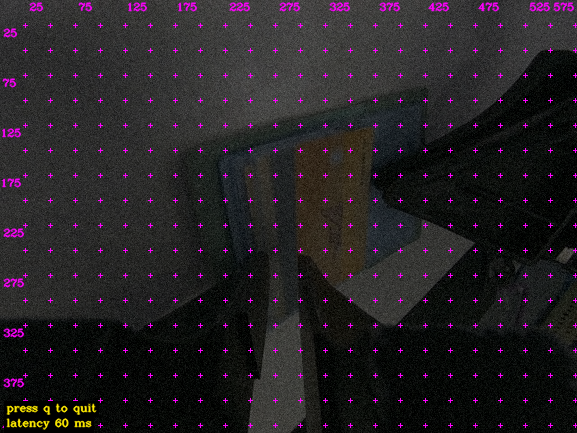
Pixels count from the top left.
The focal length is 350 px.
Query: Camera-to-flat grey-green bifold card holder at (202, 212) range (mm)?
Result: 137 millimeters
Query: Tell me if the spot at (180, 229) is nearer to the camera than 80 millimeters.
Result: no
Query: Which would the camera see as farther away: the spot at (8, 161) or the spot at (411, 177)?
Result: the spot at (411, 177)
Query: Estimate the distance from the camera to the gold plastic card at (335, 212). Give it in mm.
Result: 183 millimeters
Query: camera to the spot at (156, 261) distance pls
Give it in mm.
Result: 137 millimeters
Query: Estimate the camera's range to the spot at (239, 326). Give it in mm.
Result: 85 millimeters
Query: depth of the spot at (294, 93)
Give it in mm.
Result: 155 millimeters
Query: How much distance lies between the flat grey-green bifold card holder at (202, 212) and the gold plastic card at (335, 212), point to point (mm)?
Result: 73 millimeters
